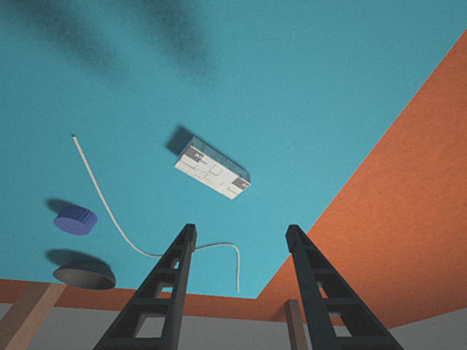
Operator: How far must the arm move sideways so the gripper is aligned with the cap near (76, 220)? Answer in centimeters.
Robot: Left by 26 cm.
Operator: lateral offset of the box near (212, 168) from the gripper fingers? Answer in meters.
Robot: Left by 0.03 m.
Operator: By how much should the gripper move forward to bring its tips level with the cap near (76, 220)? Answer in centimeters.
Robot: Around 10 cm.
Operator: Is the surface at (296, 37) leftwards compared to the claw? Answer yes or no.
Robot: No.
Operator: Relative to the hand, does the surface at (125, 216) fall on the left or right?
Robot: Left.
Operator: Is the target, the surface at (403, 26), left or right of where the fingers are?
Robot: Right.
